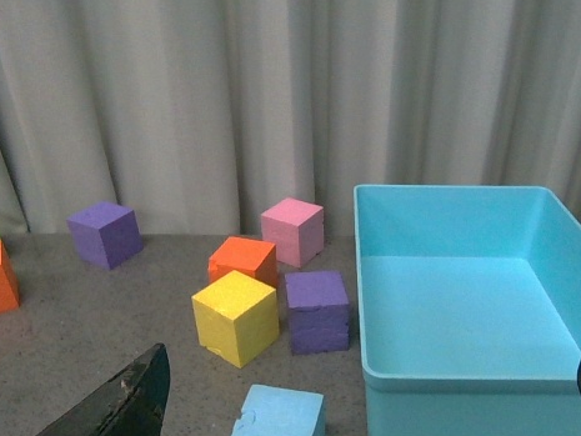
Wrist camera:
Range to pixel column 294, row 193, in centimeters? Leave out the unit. 70.0
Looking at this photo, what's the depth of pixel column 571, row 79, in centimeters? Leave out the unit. 62.0
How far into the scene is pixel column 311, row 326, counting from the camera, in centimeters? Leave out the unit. 48.3
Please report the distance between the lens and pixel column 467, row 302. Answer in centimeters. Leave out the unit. 55.9
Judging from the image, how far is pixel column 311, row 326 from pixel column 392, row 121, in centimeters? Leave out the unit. 31.8
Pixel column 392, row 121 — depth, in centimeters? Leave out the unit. 66.4
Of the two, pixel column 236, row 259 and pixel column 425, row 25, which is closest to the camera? pixel column 236, row 259
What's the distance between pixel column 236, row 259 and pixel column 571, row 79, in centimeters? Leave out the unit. 47.9
